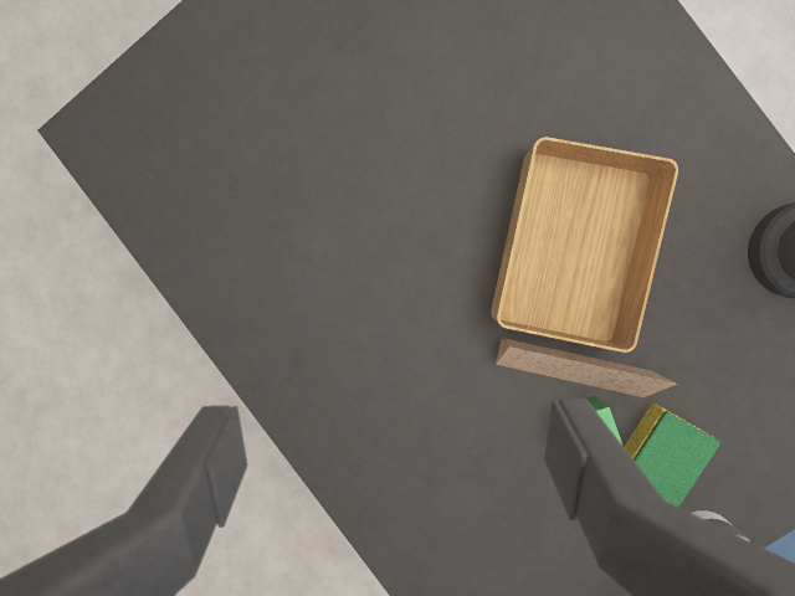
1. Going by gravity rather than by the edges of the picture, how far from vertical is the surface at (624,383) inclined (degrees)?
27
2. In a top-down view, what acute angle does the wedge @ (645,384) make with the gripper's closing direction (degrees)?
13
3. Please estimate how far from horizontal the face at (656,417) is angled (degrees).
88
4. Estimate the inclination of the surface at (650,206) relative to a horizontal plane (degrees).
89
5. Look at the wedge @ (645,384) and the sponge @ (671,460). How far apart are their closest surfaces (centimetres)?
0.9
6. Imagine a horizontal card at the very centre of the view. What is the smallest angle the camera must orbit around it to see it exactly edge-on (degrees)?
84
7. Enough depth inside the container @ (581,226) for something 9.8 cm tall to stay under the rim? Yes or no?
No.
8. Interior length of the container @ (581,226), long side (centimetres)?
16.4
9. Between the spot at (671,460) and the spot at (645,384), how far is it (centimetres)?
7.5
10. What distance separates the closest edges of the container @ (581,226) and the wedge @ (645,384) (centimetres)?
1.5
